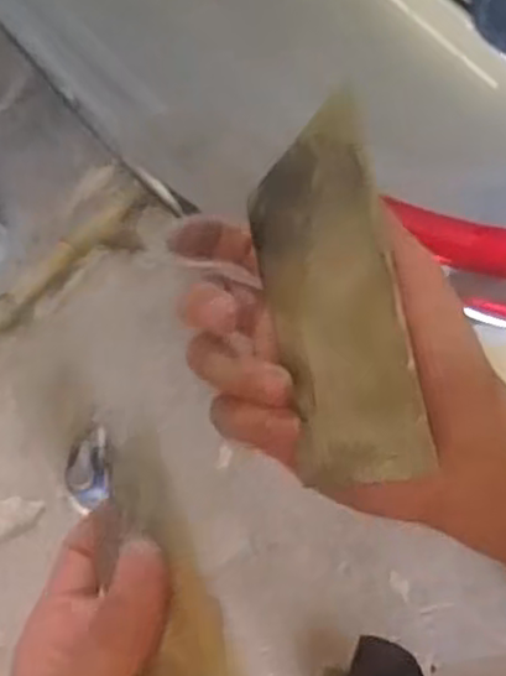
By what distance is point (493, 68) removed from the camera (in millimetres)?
715

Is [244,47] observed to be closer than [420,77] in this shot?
No

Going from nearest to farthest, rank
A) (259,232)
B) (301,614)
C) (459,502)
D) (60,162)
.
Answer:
(459,502) < (259,232) < (301,614) < (60,162)

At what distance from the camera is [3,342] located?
174.7 centimetres

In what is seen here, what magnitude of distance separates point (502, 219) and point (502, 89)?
12.1 cm

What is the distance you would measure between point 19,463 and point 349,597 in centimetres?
66.1

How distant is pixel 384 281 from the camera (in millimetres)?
301

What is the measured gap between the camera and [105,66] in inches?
40.93

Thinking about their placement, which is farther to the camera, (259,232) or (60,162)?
(60,162)

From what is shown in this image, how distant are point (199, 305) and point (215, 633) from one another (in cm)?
130.2

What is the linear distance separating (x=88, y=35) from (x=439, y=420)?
2.755ft

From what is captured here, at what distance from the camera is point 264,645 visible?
151.0 centimetres

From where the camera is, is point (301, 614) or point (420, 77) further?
point (301, 614)

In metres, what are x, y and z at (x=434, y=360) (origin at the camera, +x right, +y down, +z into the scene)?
(0.067, 0.008, 0.304)

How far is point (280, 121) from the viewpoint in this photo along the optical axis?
934mm

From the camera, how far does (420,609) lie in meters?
1.446

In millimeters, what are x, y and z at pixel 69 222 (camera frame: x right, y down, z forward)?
(-378, -244, 1809)

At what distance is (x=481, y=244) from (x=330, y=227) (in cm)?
55.4

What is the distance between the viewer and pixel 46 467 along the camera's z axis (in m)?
1.632

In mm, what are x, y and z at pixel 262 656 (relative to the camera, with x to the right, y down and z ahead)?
(21, 555, 1504)

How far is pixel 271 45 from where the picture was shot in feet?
2.850

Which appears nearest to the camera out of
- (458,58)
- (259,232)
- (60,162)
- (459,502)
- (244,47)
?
(459,502)

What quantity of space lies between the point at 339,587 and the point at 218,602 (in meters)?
0.219
